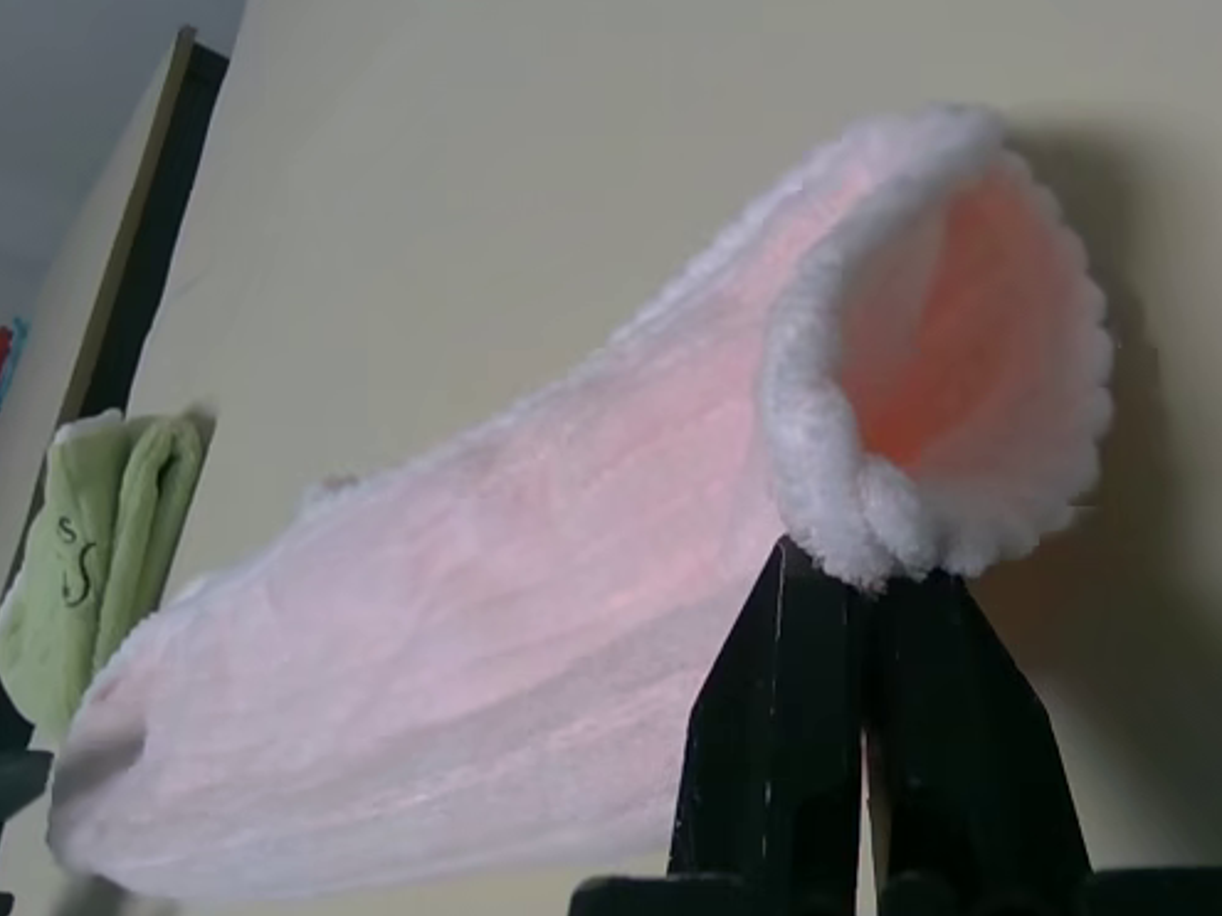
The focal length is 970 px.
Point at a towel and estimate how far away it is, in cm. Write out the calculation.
Location: (117, 477)
Edges: (40, 730), (137, 420)
Size in the image = √((137 - 40)² + (730 - 420)²) = 325 px
Physical size ≈ 17.2 cm
Distance = focal length × physical size / size in the image = 970 × 17.2 / 325 = 51.3 cm
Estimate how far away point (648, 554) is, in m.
0.188
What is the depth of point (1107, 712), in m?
0.123
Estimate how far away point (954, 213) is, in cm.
13.8
